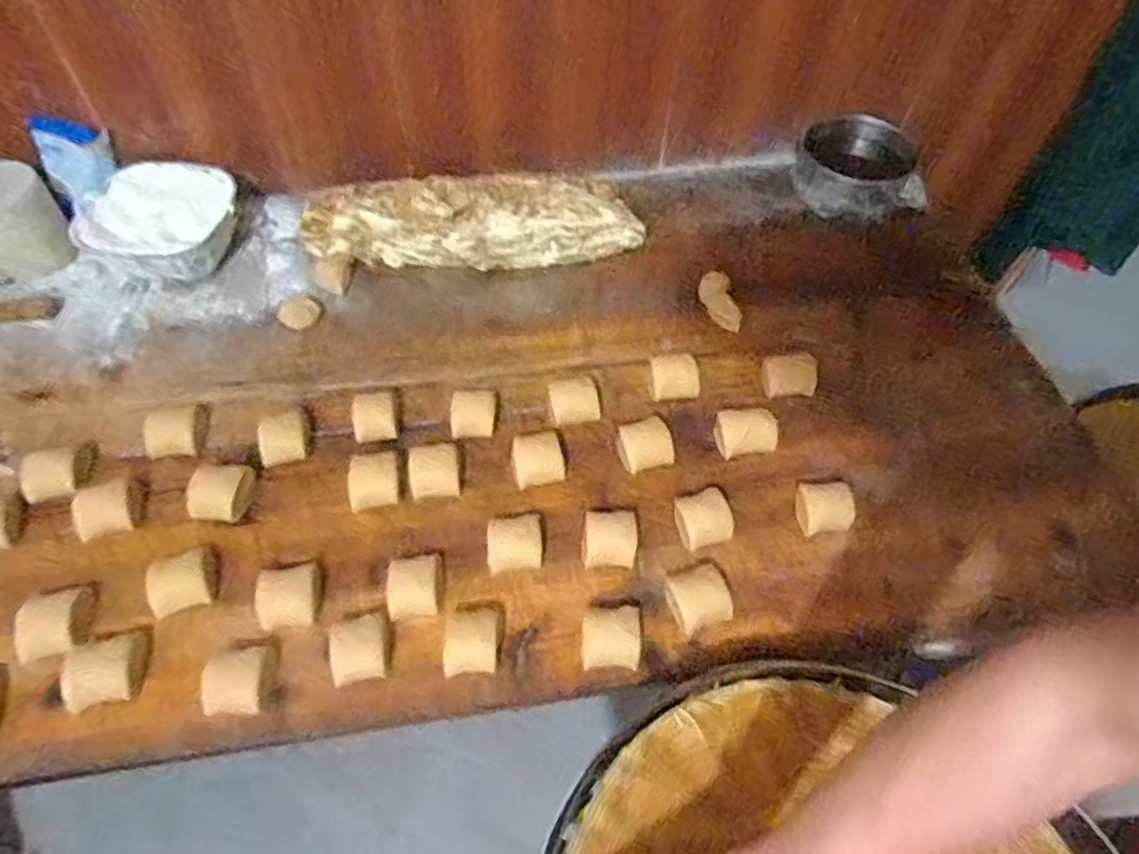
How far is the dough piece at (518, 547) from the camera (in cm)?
70.2
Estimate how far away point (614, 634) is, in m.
0.636
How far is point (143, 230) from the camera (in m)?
0.890
